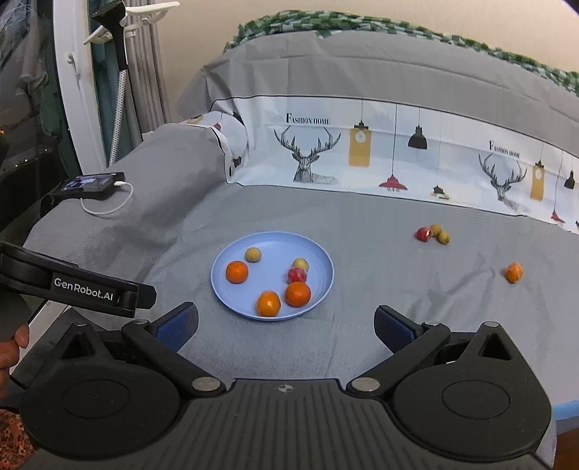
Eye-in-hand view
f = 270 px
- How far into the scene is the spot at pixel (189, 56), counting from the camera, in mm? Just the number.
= 865
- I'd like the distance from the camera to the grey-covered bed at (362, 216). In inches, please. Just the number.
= 23.0
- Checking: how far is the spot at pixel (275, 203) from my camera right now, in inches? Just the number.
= 25.2
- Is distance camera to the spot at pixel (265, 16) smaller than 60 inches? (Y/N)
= Y
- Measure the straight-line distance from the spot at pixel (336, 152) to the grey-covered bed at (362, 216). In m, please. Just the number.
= 0.253
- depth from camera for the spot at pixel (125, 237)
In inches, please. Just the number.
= 15.2
